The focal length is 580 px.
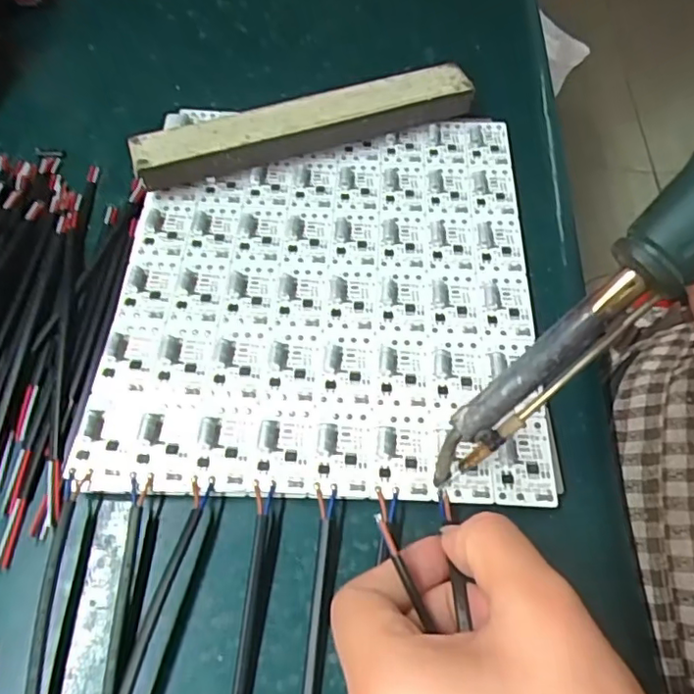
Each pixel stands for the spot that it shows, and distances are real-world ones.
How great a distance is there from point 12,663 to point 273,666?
0.097 metres

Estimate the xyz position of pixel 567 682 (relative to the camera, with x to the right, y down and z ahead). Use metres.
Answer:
(0.056, 0.086, 0.147)

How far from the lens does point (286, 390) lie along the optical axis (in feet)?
0.867

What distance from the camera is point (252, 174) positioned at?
1.085 feet

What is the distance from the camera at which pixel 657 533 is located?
261 mm

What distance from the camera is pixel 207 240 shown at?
0.310 metres

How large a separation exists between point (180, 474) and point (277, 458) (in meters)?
0.041

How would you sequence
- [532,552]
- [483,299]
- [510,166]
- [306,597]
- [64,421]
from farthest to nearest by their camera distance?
[510,166]
[483,299]
[64,421]
[306,597]
[532,552]

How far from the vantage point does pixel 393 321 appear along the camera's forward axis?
284 mm

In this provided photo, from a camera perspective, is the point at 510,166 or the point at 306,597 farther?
the point at 510,166

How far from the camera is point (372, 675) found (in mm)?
159

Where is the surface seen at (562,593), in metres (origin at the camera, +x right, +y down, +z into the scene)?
(0.062, 0.072, 0.167)

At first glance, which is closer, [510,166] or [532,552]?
[532,552]

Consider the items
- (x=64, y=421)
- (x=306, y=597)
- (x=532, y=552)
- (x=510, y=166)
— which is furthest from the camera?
(x=510, y=166)

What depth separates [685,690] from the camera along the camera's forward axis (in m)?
0.236

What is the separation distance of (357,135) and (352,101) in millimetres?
19

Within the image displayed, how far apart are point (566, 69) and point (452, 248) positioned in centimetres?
90.3

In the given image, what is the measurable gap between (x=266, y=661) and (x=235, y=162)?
0.818ft

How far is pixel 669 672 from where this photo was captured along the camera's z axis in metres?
0.241

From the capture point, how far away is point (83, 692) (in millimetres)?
208

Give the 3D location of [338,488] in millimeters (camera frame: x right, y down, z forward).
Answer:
(-3, 59, 241)

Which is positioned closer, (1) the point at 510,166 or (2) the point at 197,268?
(2) the point at 197,268

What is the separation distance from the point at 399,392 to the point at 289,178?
14.9 cm
